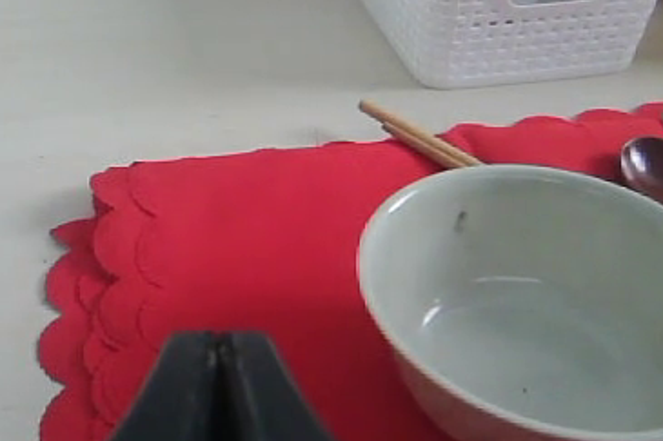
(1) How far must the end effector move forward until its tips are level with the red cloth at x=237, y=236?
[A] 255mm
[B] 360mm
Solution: A
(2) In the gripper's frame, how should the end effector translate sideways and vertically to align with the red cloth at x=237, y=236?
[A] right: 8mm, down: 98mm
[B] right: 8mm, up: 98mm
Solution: A
